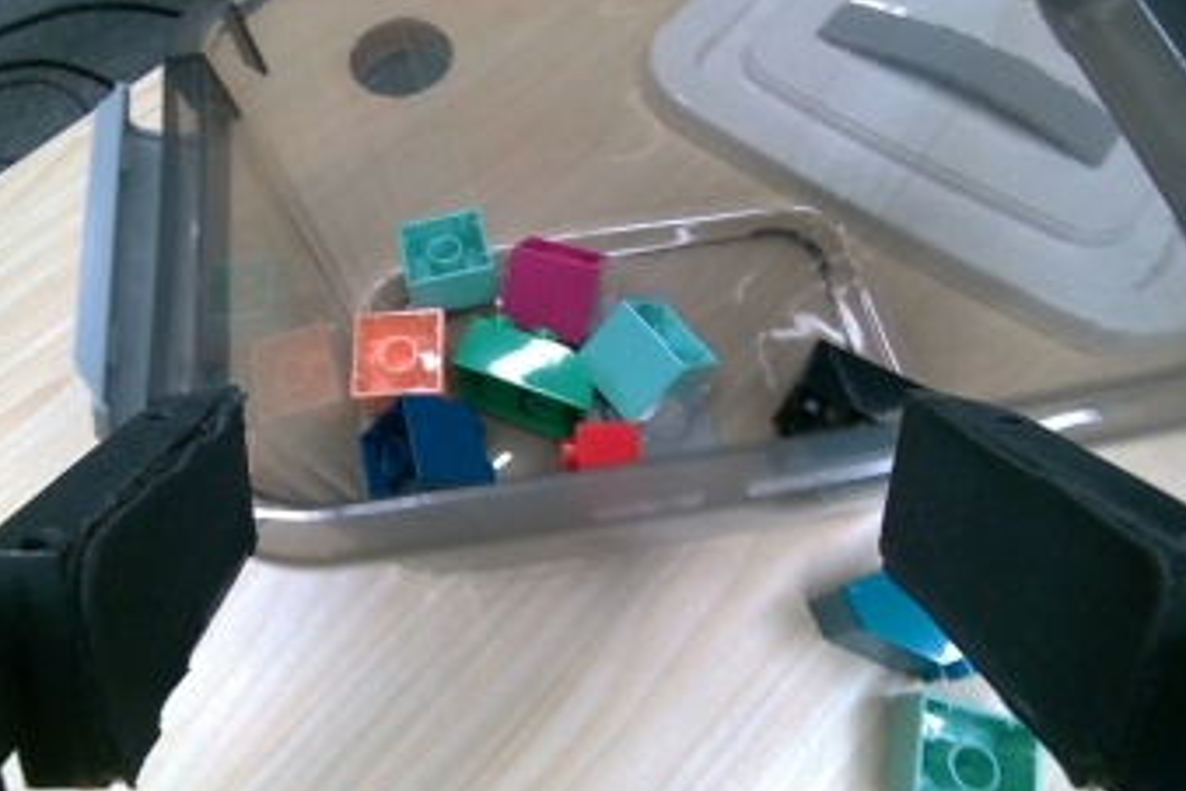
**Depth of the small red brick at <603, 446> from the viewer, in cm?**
23.6 centimetres

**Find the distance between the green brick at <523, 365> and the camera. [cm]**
25.2 centimetres

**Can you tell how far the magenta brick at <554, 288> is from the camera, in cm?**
26.3 centimetres

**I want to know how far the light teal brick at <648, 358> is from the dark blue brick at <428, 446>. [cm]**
7.6 centimetres

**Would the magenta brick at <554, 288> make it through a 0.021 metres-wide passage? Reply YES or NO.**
NO

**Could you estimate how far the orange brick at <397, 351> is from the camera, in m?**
0.268 metres

